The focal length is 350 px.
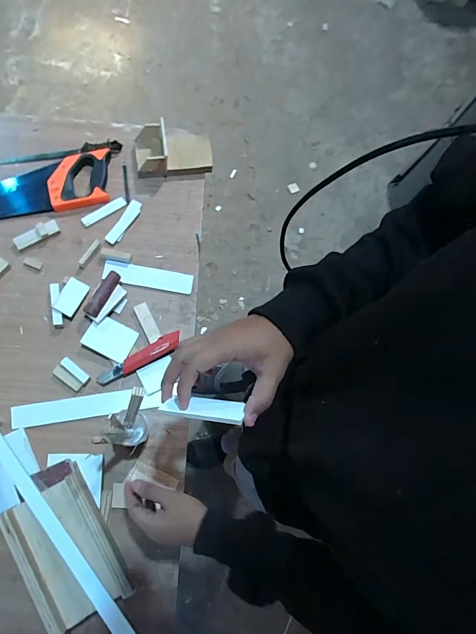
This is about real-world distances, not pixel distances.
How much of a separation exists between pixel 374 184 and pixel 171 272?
4.785ft

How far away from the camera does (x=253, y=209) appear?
1.77m

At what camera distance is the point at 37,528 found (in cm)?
42.6

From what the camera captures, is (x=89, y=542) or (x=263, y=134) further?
(x=263, y=134)

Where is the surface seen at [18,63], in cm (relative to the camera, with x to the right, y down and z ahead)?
(-108.2, -118.5, 175.9)

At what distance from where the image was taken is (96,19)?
2.06 meters

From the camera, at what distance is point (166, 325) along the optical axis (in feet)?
2.30

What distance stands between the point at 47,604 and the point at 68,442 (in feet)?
0.86

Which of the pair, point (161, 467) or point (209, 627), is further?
point (209, 627)

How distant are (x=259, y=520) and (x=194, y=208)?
2.101 ft

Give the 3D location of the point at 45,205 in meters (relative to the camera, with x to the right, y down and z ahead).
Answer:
(-0.422, -0.231, 0.738)

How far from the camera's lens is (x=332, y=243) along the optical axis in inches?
69.98

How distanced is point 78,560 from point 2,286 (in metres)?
0.54

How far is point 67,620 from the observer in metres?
0.39

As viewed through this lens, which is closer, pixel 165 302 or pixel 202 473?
pixel 165 302

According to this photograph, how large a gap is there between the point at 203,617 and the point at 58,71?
8.169 ft

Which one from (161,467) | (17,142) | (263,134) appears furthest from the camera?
(263,134)

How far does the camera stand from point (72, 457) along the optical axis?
1.721 ft

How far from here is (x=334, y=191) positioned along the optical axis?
1835 mm

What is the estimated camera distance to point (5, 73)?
1.81 metres

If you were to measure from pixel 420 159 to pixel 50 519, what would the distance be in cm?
202.3

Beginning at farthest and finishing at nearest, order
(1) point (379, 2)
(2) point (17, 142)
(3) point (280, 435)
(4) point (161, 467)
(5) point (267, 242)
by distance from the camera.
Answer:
(1) point (379, 2), (5) point (267, 242), (2) point (17, 142), (4) point (161, 467), (3) point (280, 435)

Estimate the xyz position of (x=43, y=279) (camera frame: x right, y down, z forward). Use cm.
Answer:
(-41.2, -7.1, 68.3)
